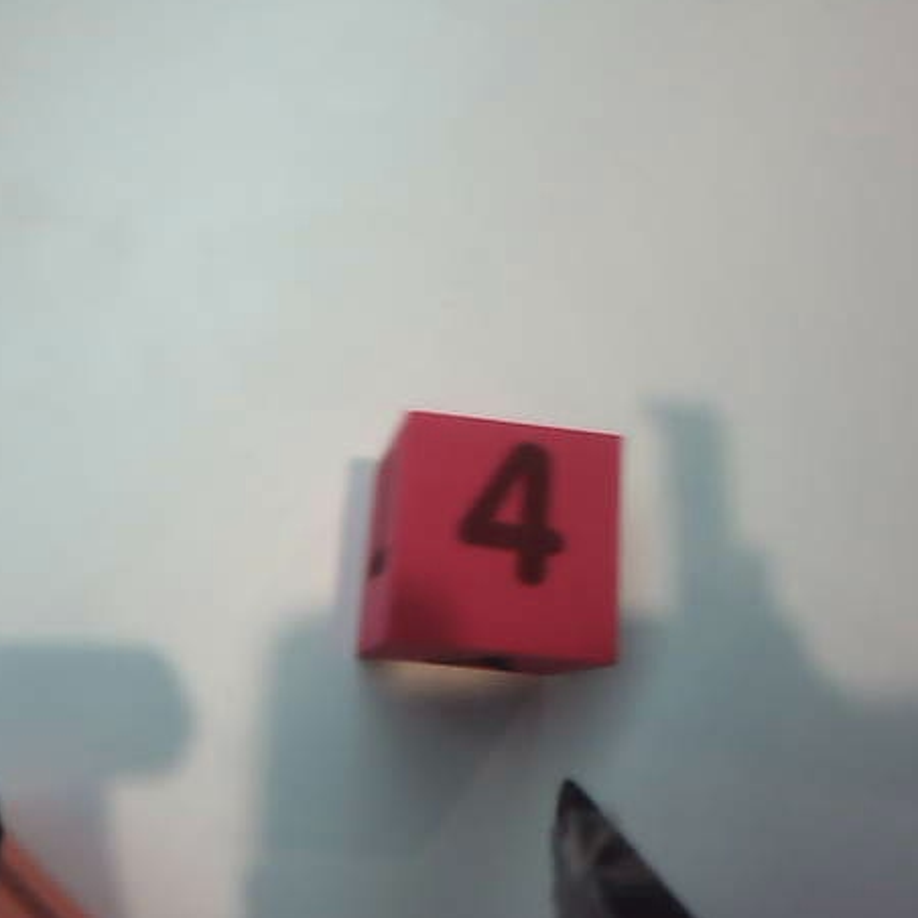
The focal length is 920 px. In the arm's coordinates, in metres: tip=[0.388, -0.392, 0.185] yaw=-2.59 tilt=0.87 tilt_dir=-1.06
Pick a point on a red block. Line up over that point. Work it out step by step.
Red block: at (494, 525)
Going straight down, the gripper lands at: (292, 804)
Offset right in the image ≈ 0.041 m
Offset up in the image ≈ 0.057 m
Image right, in the arm's axes = (cos(yaw), sin(yaw)) = (cos(-2.59), sin(-2.59)) = (-0.852, -0.524)
Image up, in the arm's axes = (-sin(yaw), cos(yaw)) = (0.524, -0.852)
Move = offset right × image right + offset up × image up = 0.041 × (-0.852, -0.524) + 0.057 × (0.524, -0.852) = (-0.005, -0.070) m
New position = tip + move = (0.388, -0.392) + (-0.005, -0.070) = (0.383, -0.462) m
Length of the move = √((-0.005)² + (-0.070)²) = 0.070 m
Lined up before the move (within 0.02 m)? 0.070 ≥ 0.02, so no
